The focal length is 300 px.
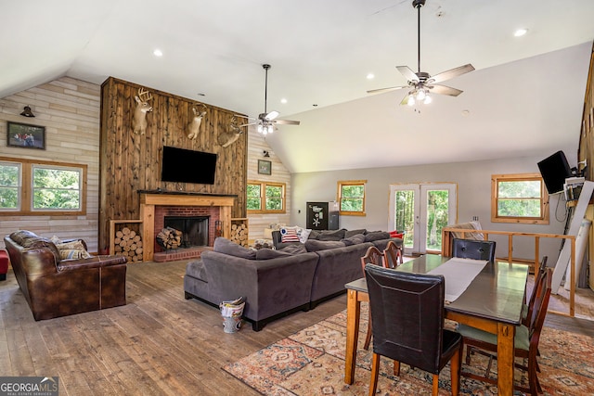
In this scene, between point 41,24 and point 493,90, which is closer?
point 41,24

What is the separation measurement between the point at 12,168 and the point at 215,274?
492 cm

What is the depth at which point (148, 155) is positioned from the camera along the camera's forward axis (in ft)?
22.4

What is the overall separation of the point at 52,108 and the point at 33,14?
3463 millimetres

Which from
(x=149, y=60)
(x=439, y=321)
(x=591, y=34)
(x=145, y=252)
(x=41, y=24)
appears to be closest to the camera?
(x=439, y=321)

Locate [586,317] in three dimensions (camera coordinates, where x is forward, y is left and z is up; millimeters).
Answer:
(3760, -3598, -1490)

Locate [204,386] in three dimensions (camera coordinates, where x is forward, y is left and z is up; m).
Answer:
(2.22, 0.68, -1.38)

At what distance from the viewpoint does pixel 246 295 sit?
3248mm

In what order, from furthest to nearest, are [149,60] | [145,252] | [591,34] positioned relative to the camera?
[145,252]
[149,60]
[591,34]

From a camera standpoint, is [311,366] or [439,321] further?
[311,366]

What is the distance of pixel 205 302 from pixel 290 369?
1871 millimetres

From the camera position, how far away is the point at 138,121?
645 centimetres

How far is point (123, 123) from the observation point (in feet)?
21.1

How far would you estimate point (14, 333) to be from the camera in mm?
2986

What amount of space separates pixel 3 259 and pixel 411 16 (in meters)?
6.84

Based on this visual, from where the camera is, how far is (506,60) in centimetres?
500

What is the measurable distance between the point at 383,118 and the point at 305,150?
3101 mm

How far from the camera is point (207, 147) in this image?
26.0 ft

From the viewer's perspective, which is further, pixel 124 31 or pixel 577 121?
pixel 577 121

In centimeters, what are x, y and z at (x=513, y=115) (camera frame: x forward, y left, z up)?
(616, -442, 168)

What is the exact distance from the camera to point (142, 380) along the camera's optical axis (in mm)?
2270

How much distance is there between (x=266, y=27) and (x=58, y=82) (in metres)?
4.79

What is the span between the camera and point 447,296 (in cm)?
207
